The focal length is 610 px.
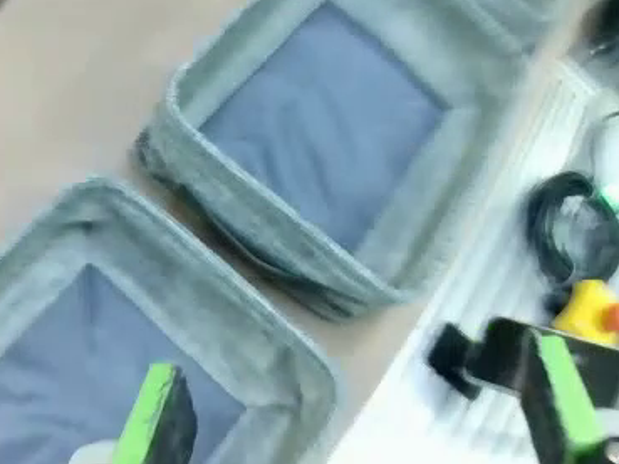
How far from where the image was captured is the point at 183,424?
128 millimetres

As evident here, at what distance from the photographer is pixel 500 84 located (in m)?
0.541

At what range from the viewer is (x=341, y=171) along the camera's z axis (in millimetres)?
504

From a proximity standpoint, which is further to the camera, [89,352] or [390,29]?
[390,29]

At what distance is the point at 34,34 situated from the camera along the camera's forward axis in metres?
0.450

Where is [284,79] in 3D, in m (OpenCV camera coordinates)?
(-0.020, -0.131, 0.512)

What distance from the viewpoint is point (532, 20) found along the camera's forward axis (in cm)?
55.6

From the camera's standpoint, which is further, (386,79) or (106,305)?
(386,79)

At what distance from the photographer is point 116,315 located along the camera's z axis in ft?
1.339

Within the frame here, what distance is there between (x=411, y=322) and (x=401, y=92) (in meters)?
0.211

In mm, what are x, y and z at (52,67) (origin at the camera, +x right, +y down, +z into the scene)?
(-205, -132, 447)

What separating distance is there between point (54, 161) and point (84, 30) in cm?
12.3

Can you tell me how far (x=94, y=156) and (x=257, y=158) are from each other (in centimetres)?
12.8

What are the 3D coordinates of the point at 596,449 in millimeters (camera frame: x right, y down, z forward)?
(50, 37, 92)

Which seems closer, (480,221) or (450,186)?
(450,186)

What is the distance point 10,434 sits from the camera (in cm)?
35.7

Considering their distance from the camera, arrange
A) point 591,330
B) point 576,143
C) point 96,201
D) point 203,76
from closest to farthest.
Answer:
point 96,201 < point 203,76 < point 591,330 < point 576,143

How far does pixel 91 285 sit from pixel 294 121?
0.703 ft

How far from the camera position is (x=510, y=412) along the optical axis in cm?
67.8

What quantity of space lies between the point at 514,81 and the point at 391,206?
0.161 m

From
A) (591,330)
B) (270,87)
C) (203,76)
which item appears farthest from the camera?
(591,330)

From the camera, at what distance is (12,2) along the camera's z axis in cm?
45.0

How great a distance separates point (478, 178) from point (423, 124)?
0.368ft
